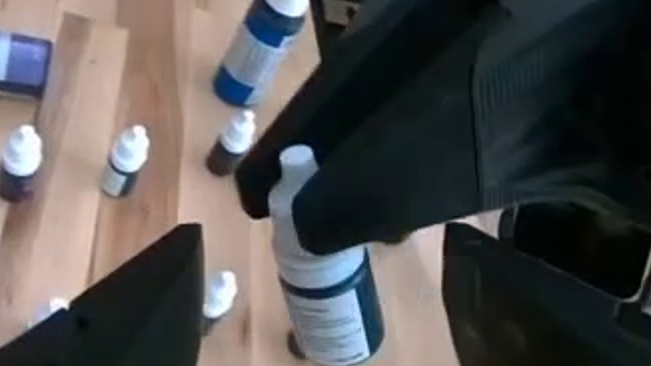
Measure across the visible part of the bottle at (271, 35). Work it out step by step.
Real size: about 3.1 cm
Edges: (244, 21), (289, 44)
Apparent size = sqrt((289 - 244)^2 + (44 - 21)^2) = 51 px
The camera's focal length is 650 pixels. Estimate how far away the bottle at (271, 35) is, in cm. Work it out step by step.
Depth = focal length * real size / apparent size = 650 * 3.1 / 51 = 39.5 cm
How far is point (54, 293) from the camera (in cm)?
31.1
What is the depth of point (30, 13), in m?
0.42
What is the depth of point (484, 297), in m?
0.09
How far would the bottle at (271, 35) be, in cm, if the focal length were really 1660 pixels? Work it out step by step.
Depth = focal length * real size / apparent size = 1660 * 3.1 / 51 = 100.9 cm
